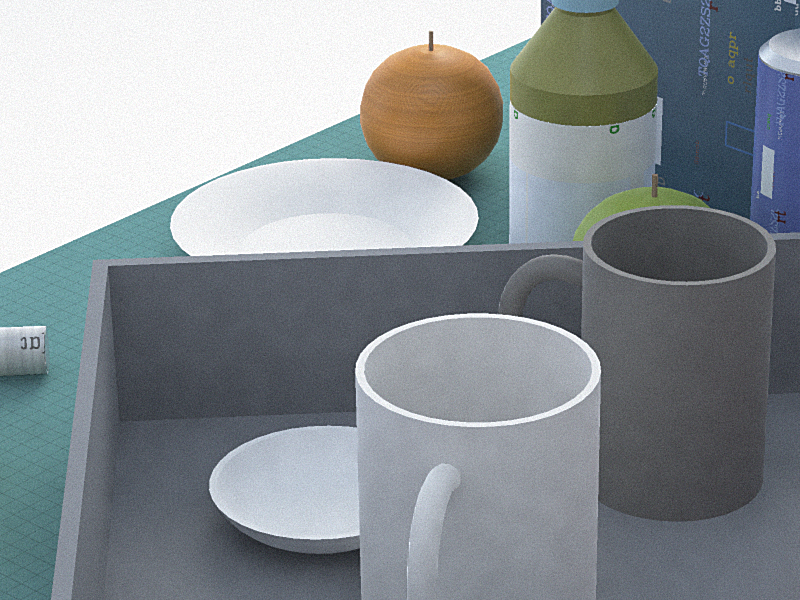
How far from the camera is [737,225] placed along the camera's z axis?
38.17 inches

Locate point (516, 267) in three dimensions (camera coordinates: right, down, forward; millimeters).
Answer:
(48, -13, 1019)

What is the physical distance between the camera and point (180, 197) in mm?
1258

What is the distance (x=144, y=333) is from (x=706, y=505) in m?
0.24

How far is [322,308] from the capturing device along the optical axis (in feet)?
3.35

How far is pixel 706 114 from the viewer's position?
1181 mm

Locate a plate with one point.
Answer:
(323, 209)

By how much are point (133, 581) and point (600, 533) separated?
0.18 meters

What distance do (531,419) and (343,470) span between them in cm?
18.0

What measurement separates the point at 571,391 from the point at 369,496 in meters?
0.08

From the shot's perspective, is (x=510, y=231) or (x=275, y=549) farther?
(x=510, y=231)

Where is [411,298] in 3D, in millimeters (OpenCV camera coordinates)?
(5, -1, 1023)

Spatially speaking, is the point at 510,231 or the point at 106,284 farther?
the point at 510,231

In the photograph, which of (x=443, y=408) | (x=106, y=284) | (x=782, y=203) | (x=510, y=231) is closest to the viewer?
(x=443, y=408)

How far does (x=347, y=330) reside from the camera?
3.370ft

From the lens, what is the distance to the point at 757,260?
96.3 centimetres

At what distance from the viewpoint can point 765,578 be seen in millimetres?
922

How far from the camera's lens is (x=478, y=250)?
3.333 feet
